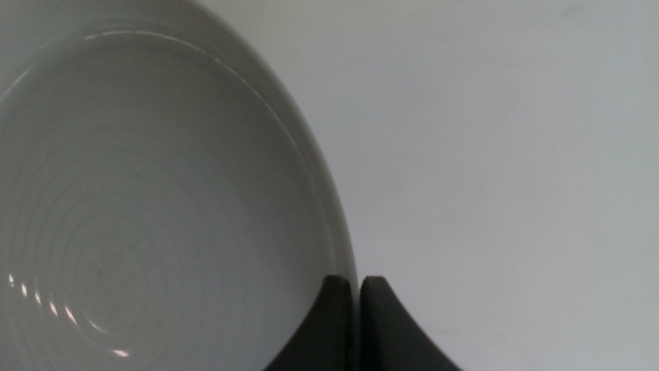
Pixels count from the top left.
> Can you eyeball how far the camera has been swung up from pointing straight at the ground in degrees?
15 deg
